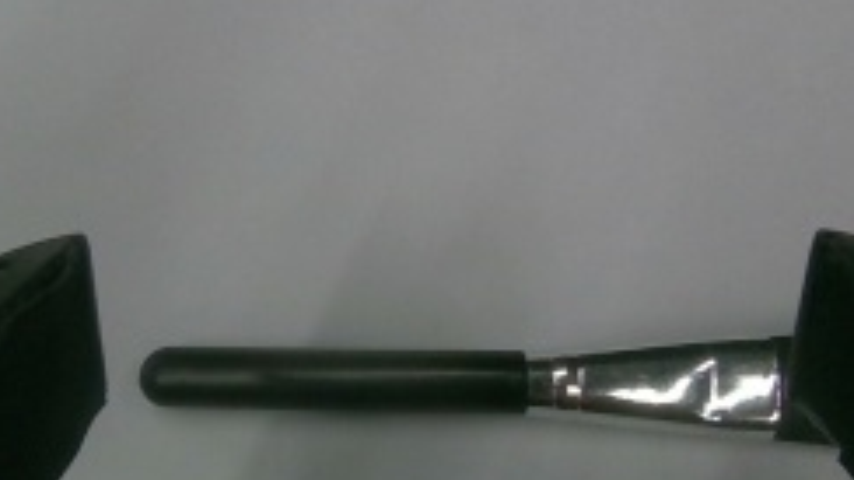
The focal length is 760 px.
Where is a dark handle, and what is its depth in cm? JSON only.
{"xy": [257, 380], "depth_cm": 14.5}
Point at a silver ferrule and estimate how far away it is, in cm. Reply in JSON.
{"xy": [691, 383], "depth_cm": 14.4}
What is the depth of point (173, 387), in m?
0.146
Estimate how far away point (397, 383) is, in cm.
14.4
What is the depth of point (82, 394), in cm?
9.0
